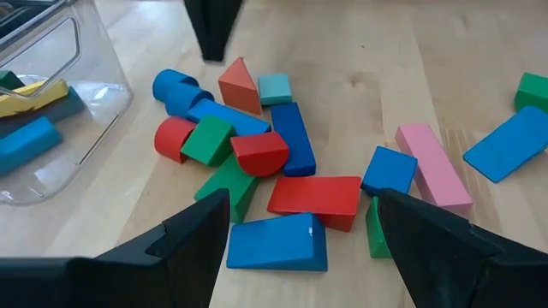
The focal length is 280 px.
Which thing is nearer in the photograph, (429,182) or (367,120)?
(429,182)

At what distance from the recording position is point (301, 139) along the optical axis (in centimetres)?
22.2

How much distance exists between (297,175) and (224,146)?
0.207 ft

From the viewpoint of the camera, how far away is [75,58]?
21.2 cm

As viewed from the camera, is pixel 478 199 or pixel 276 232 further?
pixel 478 199

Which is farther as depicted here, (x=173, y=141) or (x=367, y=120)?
(x=367, y=120)

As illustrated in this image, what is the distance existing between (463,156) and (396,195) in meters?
0.164

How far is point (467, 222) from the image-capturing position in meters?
0.075

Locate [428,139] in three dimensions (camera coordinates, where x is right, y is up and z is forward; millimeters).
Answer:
(119, 14, 215)

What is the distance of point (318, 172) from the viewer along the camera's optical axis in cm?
21.8

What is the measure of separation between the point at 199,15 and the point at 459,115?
232mm

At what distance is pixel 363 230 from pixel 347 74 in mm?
174

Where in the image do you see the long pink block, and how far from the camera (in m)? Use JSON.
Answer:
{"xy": [432, 167], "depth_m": 0.198}

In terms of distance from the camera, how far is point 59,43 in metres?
0.196

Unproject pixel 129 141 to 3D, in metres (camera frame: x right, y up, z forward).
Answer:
(-0.133, 0.014, 0.251)

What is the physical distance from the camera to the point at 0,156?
0.224m

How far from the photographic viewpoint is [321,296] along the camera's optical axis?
0.163 m

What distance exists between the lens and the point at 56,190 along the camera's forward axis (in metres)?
0.221
